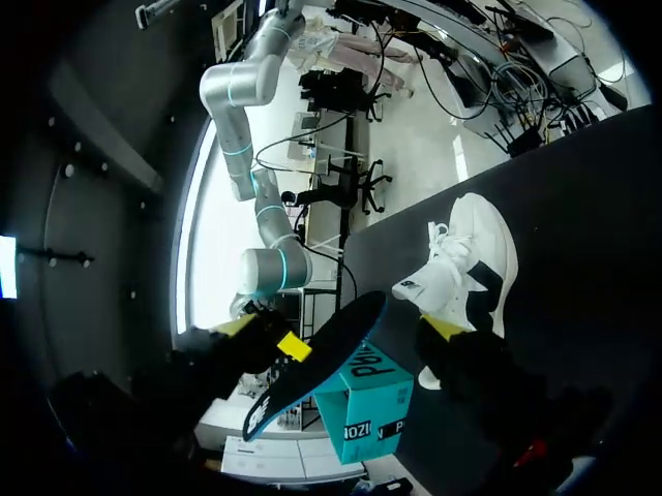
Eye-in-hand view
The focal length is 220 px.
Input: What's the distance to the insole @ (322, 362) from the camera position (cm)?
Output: 19
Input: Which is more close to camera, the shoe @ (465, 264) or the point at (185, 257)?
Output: shoe @ (465, 264)
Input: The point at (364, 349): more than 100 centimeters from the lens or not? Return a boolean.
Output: False
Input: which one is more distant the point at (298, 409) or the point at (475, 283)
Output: point at (298, 409)
